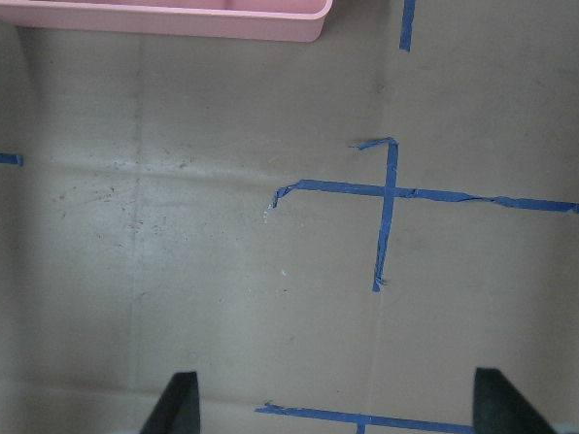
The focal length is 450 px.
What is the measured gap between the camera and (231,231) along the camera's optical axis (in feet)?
1.502

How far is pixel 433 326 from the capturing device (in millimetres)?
454

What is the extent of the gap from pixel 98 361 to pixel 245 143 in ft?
0.920

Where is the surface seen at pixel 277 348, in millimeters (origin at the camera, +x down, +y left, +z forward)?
(136, 13, 469)

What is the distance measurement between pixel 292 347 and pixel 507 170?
10.88 inches

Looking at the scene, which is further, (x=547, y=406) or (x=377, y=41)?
(x=547, y=406)

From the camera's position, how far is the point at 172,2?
0.434 meters

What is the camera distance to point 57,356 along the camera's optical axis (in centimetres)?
48.8

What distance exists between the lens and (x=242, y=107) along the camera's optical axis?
0.442m

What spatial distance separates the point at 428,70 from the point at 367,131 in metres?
0.080

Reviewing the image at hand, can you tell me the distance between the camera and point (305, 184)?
447 mm

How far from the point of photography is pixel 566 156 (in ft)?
1.393

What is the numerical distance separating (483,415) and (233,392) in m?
0.383

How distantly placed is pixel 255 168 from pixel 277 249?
8.4cm

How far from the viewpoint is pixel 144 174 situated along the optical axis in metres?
0.458

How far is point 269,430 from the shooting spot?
0.481m

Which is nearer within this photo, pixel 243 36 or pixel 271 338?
pixel 243 36

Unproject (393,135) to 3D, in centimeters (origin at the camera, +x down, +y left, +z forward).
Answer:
(-7.9, -10.1, 43.5)

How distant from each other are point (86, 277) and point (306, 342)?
0.781 ft

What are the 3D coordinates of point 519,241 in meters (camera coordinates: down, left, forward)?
(0.024, -0.225, 0.438)

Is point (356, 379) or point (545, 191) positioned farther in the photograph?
point (356, 379)
